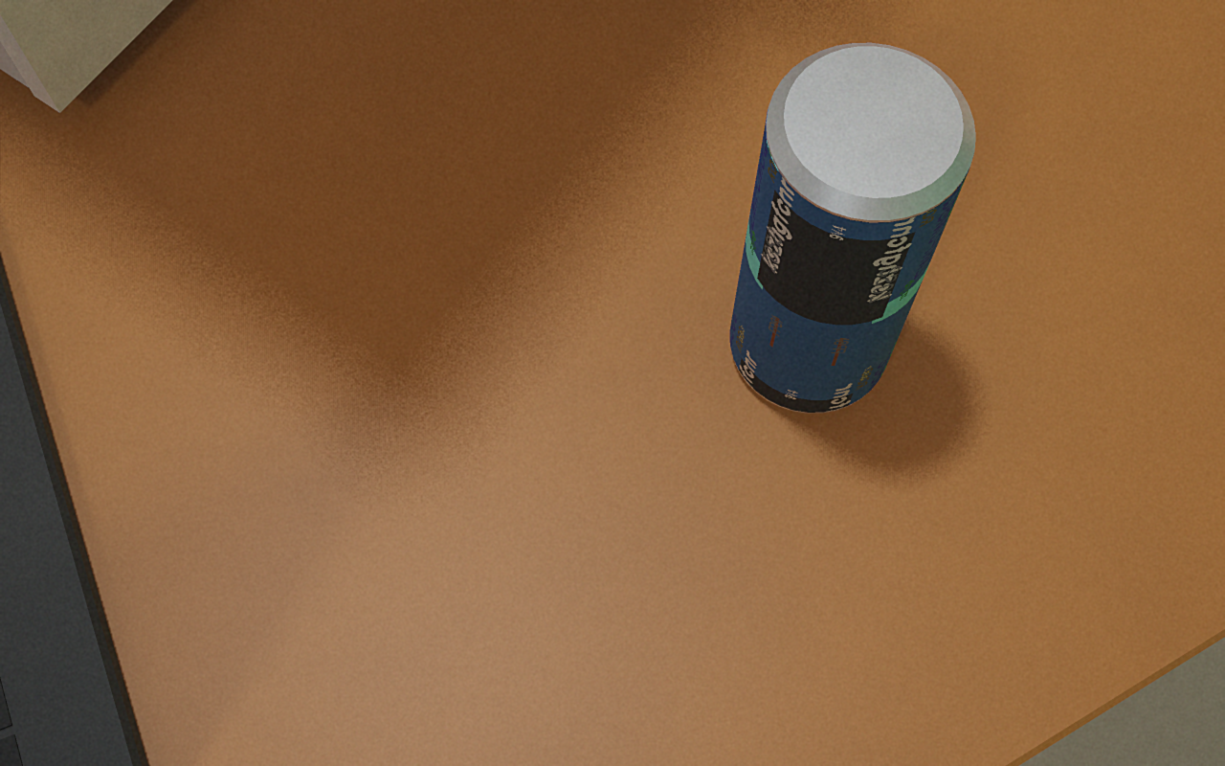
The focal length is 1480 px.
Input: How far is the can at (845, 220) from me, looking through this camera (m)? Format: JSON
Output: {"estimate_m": 0.367}
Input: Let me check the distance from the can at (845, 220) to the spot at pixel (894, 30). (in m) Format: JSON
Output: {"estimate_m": 0.205}
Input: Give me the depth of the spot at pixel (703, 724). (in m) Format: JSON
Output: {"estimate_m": 0.445}
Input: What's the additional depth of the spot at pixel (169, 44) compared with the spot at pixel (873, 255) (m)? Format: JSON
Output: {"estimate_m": 0.161}
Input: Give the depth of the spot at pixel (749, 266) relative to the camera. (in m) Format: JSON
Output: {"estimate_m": 0.428}
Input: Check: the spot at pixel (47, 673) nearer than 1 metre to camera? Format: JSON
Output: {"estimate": true}
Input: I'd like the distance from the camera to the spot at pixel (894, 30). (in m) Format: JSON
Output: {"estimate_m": 0.545}
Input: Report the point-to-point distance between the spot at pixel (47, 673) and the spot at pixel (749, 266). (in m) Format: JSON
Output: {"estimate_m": 0.239}
